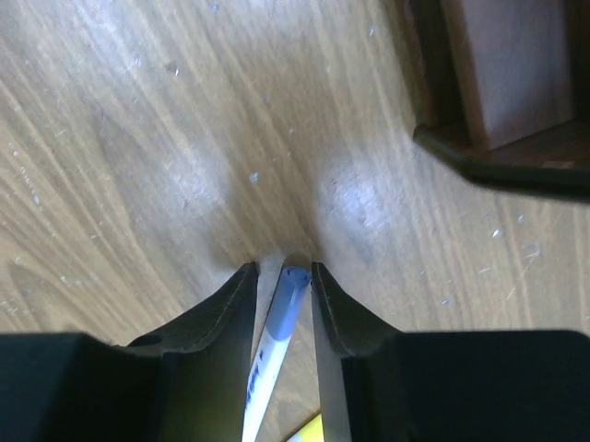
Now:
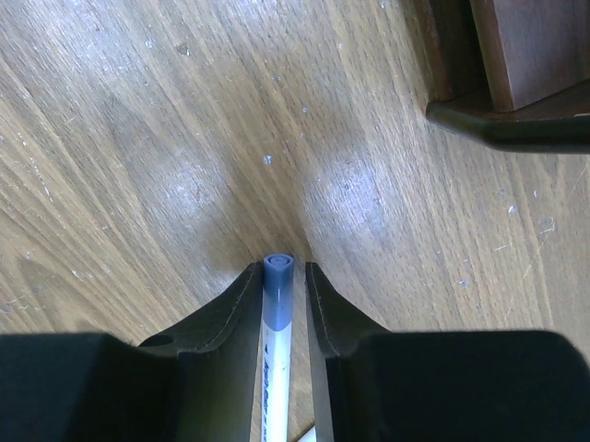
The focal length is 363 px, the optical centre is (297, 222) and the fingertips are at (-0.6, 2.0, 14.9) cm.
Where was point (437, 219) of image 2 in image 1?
[422, 241]
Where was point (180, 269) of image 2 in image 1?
[166, 279]
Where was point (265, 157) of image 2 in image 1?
[252, 174]
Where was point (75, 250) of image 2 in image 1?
[63, 257]
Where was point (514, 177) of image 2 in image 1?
[500, 202]
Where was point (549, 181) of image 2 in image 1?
[535, 208]
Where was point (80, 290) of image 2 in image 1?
[68, 296]
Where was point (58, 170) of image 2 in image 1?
[48, 180]
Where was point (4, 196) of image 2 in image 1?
out of view
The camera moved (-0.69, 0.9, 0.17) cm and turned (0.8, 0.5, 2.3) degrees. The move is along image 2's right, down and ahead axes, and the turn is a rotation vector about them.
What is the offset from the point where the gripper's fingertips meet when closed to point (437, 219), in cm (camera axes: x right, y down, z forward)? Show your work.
Match in image 1: (422, 241)
Lens distortion: small
With the camera's turn undone = (422, 241) rotated by (-0.8, -0.5, -2.3) degrees = (419, 241)
Parallax in y = 241 - 219 = 22 px
Pixels from centre = 241 - 222 = 19 px
Depth = (focal length * move down - pixels from centre * move ahead) / parallax = (363 * 0.9 - 19 * 0.17) / 22 = (326.7 - 3.23) / 22 = 323.47 / 22 = 14.7 cm
Right of the camera = (x - centre x) * depth / focal length = (437 - 297) * 14.7 / 363 = 5.7 cm
Down from the camera = (y - centre y) * depth / focal length = (219 - 222) * 14.7 / 363 = -0.1 cm
Offset = (right, down, depth) - fingertips = (5.7, -0.1, 14.7) - (-0.6, 2.0, 14.9) = (6.3, -2.1, -0.2) cm
Between the fingers? no
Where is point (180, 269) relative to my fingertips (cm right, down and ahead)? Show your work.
Match in image 1: (166, 279)
Lens distortion: small
With the camera's turn undone = (166, 279) rotated by (-0.8, -0.5, -2.3) degrees = (165, 290)
Parallax in y = 290 - 269 = 21 px
Pixels from centre = 290 - 222 = 68 px
Depth = (focal length * move down - pixels from centre * move ahead) / parallax = (363 * 0.9 - 68 * 0.17) / 21 = (326.7 - 11.56) / 21 = 315.14 / 21 = 15.0 cm
Right of the camera = (x - centre x) * depth / focal length = (180 - 297) * 15.0 / 363 = -4.8 cm
Down from the camera = (y - centre y) * depth / focal length = (269 - 222) * 15.0 / 363 = 1.9 cm
Offset = (right, down, depth) - fingertips = (-4.8, 1.9, 15.0) - (-0.6, 2.0, 14.9) = (-4.2, -0.1, 0.1) cm
Between the fingers? maybe
